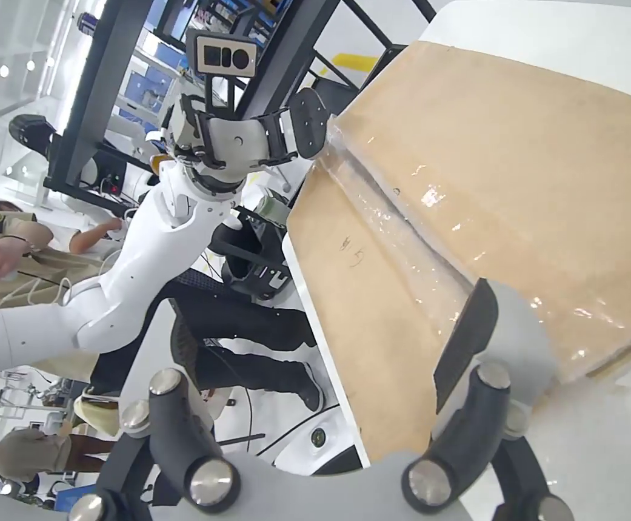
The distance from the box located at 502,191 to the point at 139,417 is 0.193 m.
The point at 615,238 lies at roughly 0.112 m from the camera.
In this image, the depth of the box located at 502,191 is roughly 0.162 m.
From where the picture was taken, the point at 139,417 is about 0.074 m away.
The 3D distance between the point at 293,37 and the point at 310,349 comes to 1.137 m.
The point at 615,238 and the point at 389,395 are 0.144 m apart.
